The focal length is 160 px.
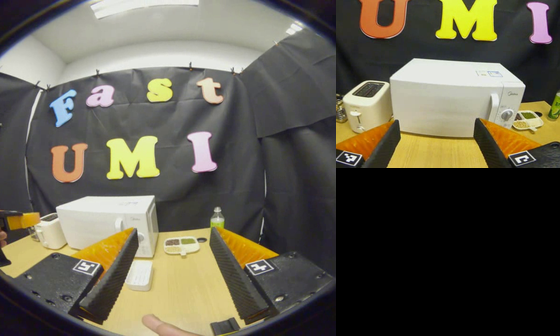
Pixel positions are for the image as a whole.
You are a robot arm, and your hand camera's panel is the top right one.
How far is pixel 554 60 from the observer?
0.82 m

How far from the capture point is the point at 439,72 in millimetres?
509

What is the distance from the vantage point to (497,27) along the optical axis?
77.8cm

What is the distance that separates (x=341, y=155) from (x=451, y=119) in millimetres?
421

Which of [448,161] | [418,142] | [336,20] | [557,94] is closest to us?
[448,161]

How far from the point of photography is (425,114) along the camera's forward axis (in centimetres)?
46.8

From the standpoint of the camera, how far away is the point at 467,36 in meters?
0.79

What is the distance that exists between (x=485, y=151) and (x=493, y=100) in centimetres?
31.7

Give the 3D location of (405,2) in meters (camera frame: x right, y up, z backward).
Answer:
(-0.235, 0.495, -0.698)

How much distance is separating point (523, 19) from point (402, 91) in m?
0.80

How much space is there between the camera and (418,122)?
48.7 cm

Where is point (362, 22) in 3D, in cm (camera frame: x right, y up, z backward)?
(-49.3, 38.2, -70.1)

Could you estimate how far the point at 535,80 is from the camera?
0.87 m

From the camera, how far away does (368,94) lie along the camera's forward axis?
477 millimetres

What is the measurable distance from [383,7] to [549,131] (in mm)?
1081

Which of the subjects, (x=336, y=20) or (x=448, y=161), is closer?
(x=448, y=161)

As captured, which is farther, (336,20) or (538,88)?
(538,88)
